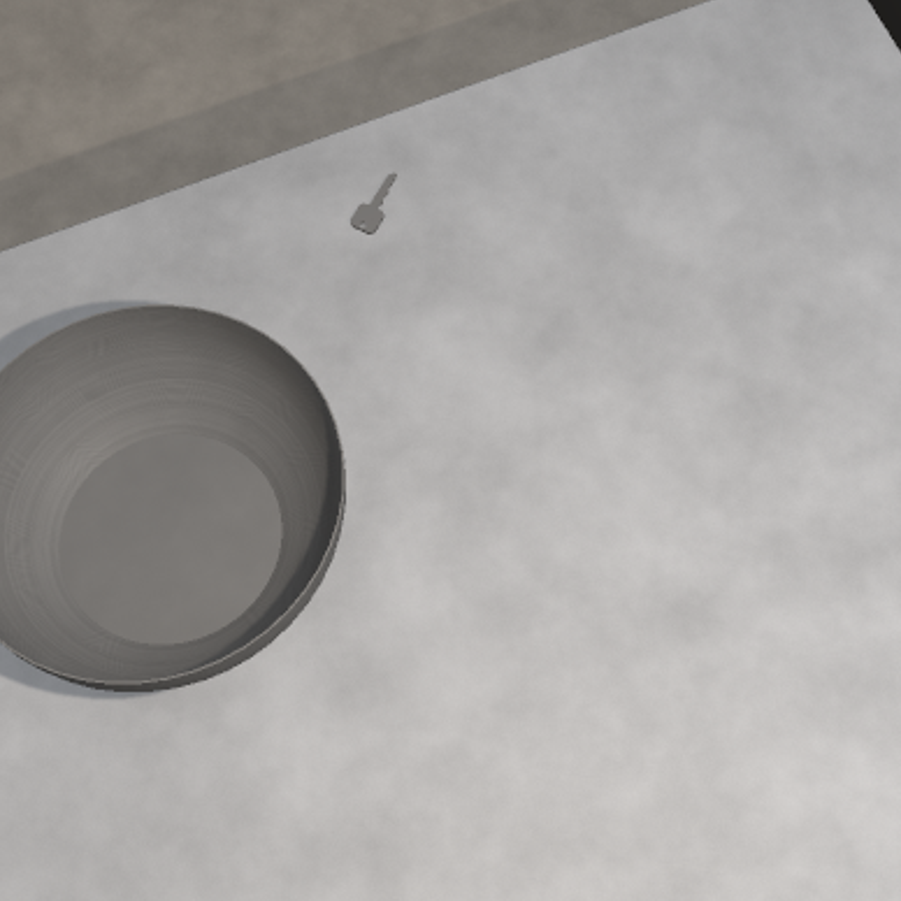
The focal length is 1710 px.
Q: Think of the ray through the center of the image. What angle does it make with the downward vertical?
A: Roughly 22 deg
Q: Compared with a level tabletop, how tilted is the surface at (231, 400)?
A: Roughly 49 deg
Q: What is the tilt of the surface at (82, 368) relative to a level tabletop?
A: Roughly 68 deg
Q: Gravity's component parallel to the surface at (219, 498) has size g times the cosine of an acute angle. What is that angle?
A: Roughly 90 deg
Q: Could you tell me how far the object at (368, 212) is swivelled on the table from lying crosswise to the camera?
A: Roughly 62 deg
